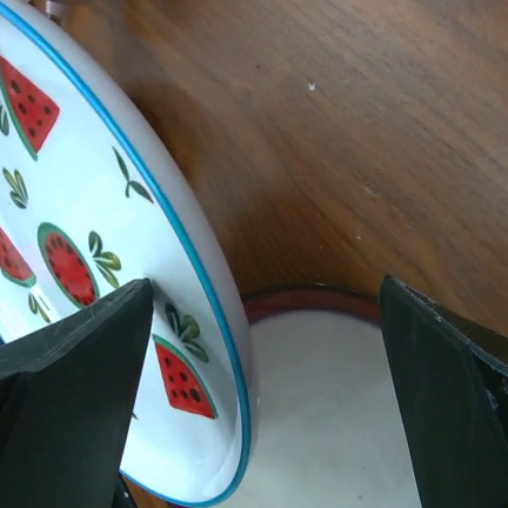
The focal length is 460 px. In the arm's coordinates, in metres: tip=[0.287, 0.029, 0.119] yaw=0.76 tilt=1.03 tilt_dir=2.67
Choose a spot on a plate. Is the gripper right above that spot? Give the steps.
Plate: pixel (59, 199)
Going straight down, the gripper lands at: (263, 288)
Gap right in the picture ≈ -0.070 m
Gap up in the picture ≈ 0.031 m
Picture right, in the arm's axes = (cos(yaw), sin(yaw)) = (cos(0.76), sin(0.76)) = (0.725, 0.689)
Picture up, in the arm's axes = (-sin(yaw), cos(yaw)) = (-0.689, 0.725)
Move = gap right · picture right + gap up · picture up = -0.070 · (0.725, 0.689) + 0.031 · (-0.689, 0.725) = (-0.072, -0.026) m
Goal = tip + move = (0.287, 0.029) + (-0.072, -0.026) = (0.215, 0.003) m
Length of the move = √((-0.072)² + (-0.026)²) = 0.077 m
Lined up (within 0.02 m)? 0.077 ≥ 0.02, so no
